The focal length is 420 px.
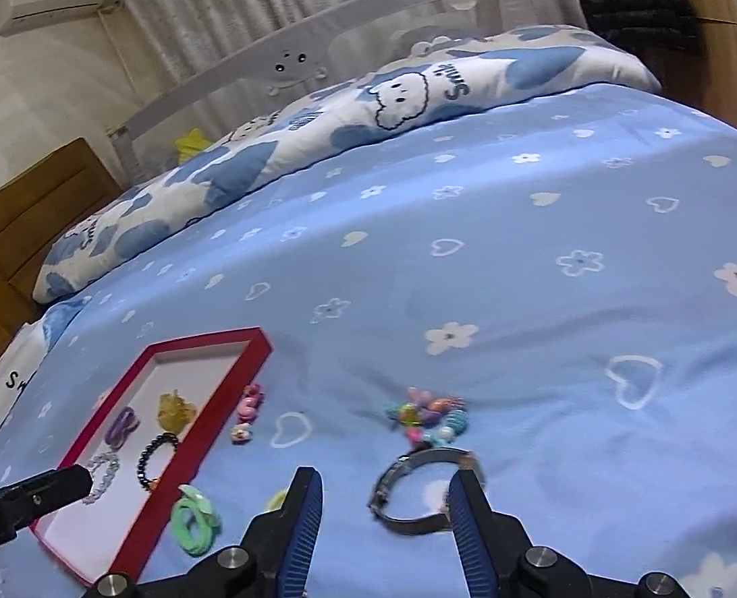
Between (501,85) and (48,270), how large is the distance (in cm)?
153.2

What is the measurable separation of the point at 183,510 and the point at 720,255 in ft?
1.54

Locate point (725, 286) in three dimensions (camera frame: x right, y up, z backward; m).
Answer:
(0.268, 0.024, -0.231)

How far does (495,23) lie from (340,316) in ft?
4.83

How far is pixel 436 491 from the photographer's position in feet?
0.68

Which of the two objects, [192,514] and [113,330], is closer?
[192,514]

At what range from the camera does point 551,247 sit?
0.37 metres

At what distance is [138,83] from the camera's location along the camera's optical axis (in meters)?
2.04

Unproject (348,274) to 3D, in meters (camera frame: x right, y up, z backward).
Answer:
(-0.022, 0.028, -0.470)

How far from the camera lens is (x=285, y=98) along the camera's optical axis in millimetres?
1525

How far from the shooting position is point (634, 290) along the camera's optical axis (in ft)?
0.90

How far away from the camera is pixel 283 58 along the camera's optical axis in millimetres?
1425

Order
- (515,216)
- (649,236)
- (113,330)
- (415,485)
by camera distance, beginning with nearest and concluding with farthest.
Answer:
(415,485), (649,236), (515,216), (113,330)

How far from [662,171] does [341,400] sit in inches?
18.12

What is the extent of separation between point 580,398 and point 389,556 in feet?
0.47

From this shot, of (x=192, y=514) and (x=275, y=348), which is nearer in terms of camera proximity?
(x=192, y=514)

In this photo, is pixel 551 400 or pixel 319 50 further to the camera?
pixel 319 50

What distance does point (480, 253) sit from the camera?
1.322ft

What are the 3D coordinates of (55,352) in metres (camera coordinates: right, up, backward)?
(-0.783, -0.095, -0.821)

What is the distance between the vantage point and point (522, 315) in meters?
0.31

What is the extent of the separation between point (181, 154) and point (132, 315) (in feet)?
4.13

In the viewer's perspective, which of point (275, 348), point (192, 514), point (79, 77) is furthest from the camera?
point (79, 77)

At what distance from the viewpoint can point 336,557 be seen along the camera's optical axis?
19.3 centimetres
